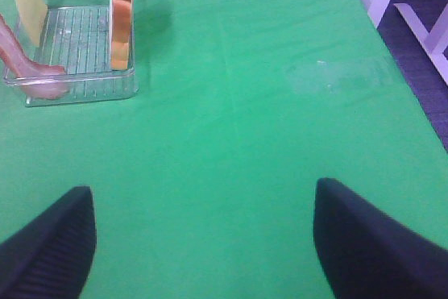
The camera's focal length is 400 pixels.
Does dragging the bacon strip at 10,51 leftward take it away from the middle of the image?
yes
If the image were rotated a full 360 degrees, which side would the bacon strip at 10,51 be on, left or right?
left
